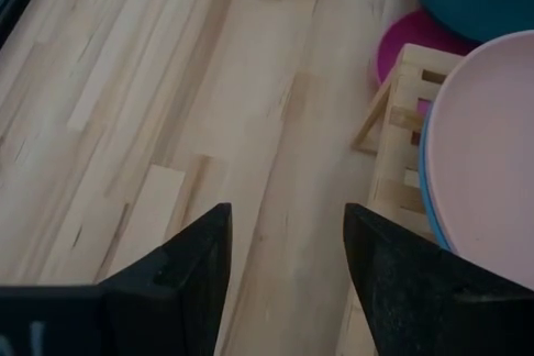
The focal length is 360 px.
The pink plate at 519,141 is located 18.0 centimeters from the end effector's fingertips.
